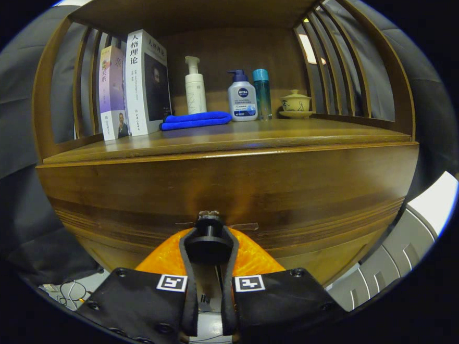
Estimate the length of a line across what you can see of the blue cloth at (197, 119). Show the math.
True size ≈ 13.3 cm
Endpoints: (161, 123), (230, 116)
Size in pixels = √((230 − 161)² + (123 − 116)²) = 69 px
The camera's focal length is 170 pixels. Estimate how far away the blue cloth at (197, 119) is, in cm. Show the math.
Distance = focal length × true size / size in pixels = 170 × 13.3 / 69 = 32.8 cm
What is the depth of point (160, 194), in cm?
14.7
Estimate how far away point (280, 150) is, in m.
0.125
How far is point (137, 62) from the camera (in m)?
0.238
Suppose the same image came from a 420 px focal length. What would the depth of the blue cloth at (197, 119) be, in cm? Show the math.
Distance = focal length × true size / size in pixels = 420 × 13.3 / 69 = 81.0 cm
